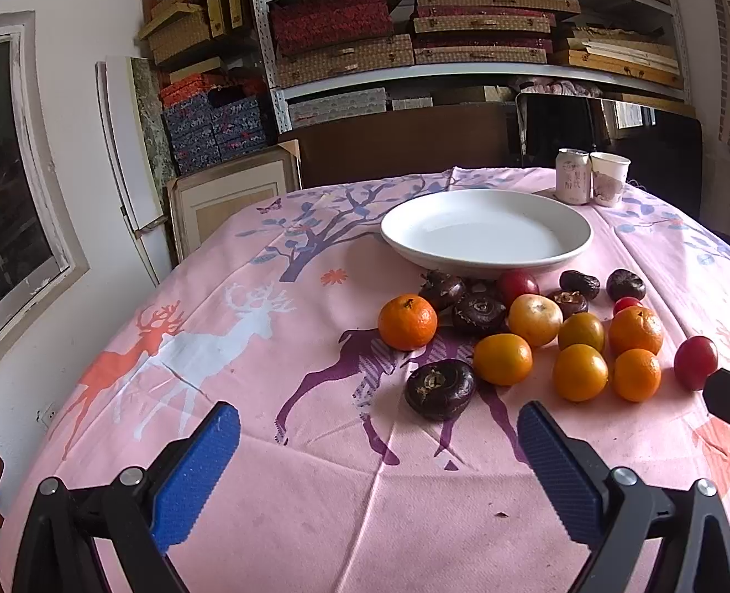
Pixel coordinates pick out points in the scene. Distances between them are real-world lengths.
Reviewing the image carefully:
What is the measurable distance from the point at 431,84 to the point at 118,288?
1562 millimetres

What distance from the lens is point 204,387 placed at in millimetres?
256

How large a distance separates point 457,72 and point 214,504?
1.39m

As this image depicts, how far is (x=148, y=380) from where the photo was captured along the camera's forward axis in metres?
0.27

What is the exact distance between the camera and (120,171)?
3.532 feet

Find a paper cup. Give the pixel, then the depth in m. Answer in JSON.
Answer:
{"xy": [609, 178], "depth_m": 0.420}

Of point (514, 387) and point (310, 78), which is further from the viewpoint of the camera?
point (310, 78)

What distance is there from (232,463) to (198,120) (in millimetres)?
1587

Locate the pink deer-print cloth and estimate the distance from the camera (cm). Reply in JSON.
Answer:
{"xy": [326, 527], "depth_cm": 14.8}

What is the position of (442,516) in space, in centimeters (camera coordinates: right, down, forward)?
(3.9, 11.1, 14.3)

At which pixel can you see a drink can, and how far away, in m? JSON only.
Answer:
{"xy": [573, 175], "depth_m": 0.451}

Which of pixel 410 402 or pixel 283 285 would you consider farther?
pixel 283 285

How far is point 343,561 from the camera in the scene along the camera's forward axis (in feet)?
0.42

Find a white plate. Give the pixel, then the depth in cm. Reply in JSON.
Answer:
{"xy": [571, 226], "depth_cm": 36.2}

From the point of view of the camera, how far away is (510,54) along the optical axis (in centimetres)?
96.5

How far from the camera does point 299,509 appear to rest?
0.521 feet

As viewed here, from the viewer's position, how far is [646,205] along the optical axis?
42.0 cm

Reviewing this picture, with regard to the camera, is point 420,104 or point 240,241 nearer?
point 240,241

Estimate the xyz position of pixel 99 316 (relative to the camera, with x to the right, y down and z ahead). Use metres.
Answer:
(-1.009, 0.063, 0.997)

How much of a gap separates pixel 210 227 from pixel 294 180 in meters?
0.43

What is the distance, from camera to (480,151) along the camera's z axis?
115.4cm
